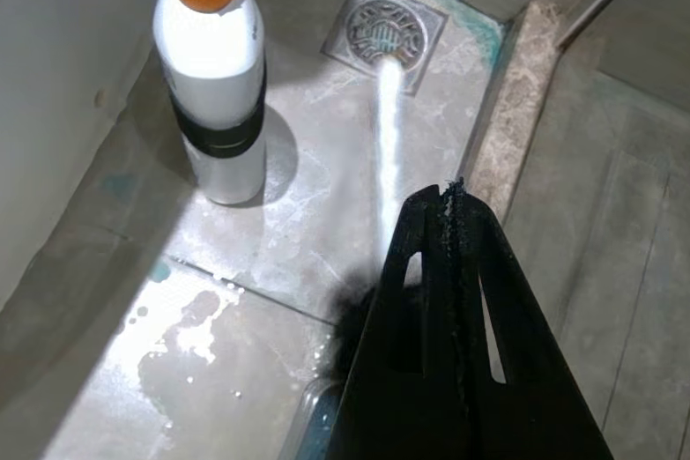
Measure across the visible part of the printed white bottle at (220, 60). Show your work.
True size ≈ 5.4 cm
Edge pixels: (165, 76), (262, 49)
Size in pixels = √((262 − 165)² + (76 − 49)²) = 101 px
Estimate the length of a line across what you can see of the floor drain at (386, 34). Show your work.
True size ≈ 10.1 cm
Edge pixels: (339, 12), (429, 55)
Size in pixels = √((429 − 339)² + (55 − 12)²) = 100 px
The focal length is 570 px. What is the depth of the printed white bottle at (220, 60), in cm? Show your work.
Depth = focal length × true size ÷ size in pixels = 570 × 5.4 ÷ 101 = 30.5 cm
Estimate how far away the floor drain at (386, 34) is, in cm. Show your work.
Depth = focal length × true size ÷ size in pixels = 570 × 10.1 ÷ 100 = 57.6 cm
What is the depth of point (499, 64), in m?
0.584
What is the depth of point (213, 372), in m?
0.472
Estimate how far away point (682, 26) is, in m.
0.511
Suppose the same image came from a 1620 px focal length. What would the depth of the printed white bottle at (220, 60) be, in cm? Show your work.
Depth = focal length × true size ÷ size in pixels = 1620 × 5.4 ÷ 101 = 86.6 cm
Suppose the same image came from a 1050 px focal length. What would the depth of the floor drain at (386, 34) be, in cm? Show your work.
Depth = focal length × true size ÷ size in pixels = 1050 × 10.1 ÷ 100 = 106.0 cm
